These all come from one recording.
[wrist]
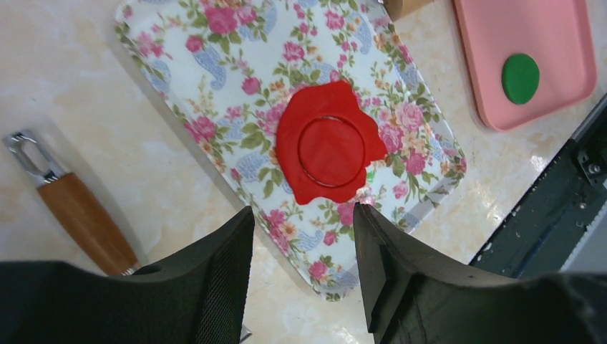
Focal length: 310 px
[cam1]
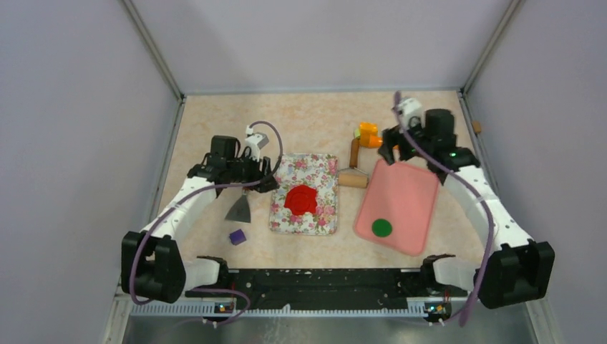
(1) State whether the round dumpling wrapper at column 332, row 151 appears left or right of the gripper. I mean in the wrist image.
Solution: right
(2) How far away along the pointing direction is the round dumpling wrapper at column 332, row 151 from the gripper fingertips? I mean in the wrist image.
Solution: roughly 0.117 meters
